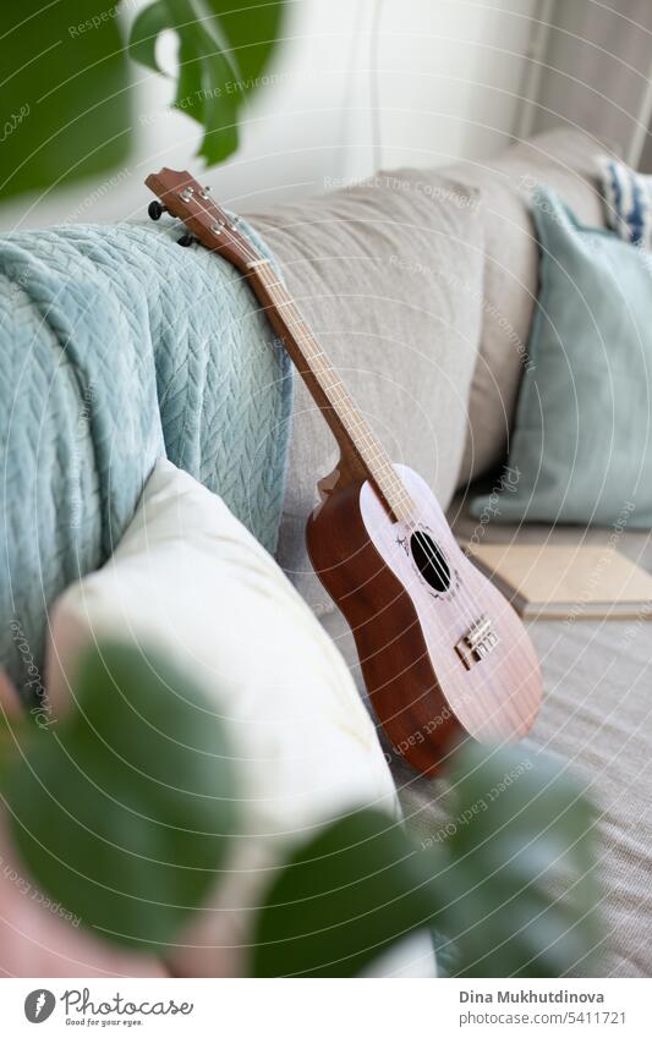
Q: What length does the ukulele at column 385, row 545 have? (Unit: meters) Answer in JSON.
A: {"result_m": 0.56}
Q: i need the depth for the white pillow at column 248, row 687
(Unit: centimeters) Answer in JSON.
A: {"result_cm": 96}
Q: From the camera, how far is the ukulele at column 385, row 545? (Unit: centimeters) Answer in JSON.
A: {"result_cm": 123}
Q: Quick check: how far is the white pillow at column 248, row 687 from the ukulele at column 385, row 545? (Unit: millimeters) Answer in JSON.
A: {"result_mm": 296}
